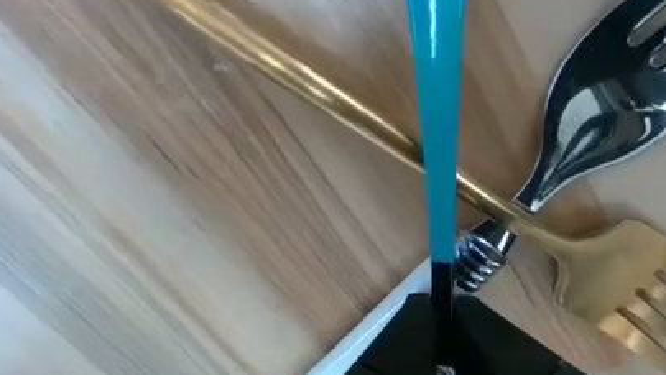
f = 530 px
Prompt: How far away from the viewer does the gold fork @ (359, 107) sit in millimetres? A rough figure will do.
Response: 99 mm

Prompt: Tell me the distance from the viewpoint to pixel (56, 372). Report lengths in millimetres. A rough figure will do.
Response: 146 mm

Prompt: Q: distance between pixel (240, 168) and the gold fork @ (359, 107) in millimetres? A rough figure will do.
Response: 27 mm

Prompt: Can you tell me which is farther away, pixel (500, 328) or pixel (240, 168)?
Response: pixel (240, 168)

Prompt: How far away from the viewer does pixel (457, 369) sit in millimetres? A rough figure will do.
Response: 89 mm

